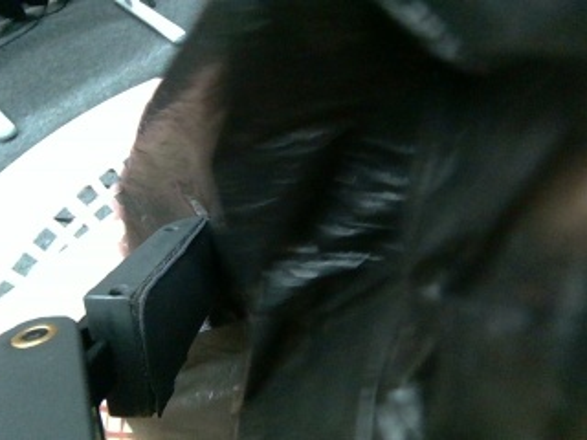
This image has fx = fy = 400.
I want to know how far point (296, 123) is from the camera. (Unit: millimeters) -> 66 millimeters.
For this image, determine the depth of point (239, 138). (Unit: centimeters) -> 6.7 centimeters.
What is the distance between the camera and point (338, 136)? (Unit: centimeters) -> 6.8 centimeters.
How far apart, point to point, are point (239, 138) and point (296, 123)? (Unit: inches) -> 0.4 inches.
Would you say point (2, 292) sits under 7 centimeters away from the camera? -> No.
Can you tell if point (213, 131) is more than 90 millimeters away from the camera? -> No.
